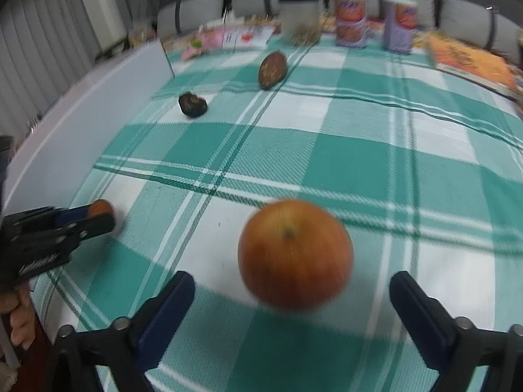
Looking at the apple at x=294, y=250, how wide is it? 6.0 centimeters.
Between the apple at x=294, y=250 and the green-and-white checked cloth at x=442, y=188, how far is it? 15.8 centimeters.
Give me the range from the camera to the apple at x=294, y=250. 10.8 centimeters.
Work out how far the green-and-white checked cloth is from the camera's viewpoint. 18.0 centimeters.
